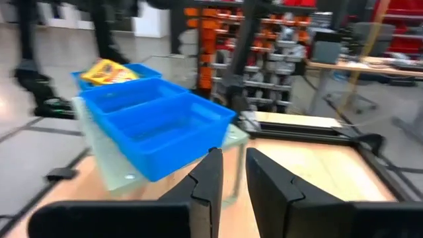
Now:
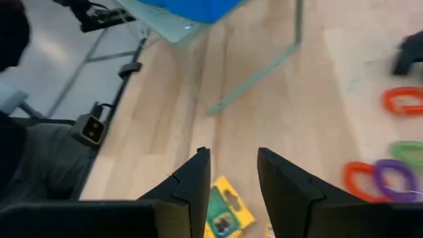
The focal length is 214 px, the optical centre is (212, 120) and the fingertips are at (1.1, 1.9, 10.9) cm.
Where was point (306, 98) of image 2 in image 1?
out of view
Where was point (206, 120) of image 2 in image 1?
out of view
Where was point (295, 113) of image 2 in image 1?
out of view
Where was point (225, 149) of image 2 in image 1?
out of view
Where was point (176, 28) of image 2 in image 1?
[117, 175]
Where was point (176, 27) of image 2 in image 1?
[117, 174]
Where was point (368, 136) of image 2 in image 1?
out of view
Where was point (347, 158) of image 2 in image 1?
out of view
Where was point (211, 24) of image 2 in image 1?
[152, 182]
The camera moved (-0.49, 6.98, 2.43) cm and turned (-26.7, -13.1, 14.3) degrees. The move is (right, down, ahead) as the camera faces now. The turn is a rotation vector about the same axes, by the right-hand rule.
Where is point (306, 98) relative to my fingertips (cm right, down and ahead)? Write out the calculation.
In image 1: out of view, so can't triangulate
Depth ≈ 33.4 cm
Right of the camera = (x - centre x) * depth / focal length = (306 - 212) * 33.4 / 214 = 14.7 cm
Down from the camera = (y - centre y) * depth / focal length = (98 - 120) * 33.4 / 214 = -3.4 cm
Offset = (right, down, depth) - fingertips = (14.7, -3.4, 33.4) - (1.1, 1.9, 10.9) = (13.6, -5.3, 22.5) cm
Between the fingers? no
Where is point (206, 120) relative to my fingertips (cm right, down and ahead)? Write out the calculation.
In image 1: out of view, so can't triangulate
Depth ≈ 36.4 cm
Right of the camera = (x - centre x) * depth / focal length = (206 - 212) * 36.4 / 214 = -1.0 cm
Down from the camera = (y - centre y) * depth / focal length = (120 - 120) * 36.4 / 214 = 0.0 cm
Offset = (right, down, depth) - fingertips = (-1.0, 0.0, 36.4) - (1.1, 1.9, 10.9) = (-2.1, -1.9, 25.5) cm
Between the fingers? no
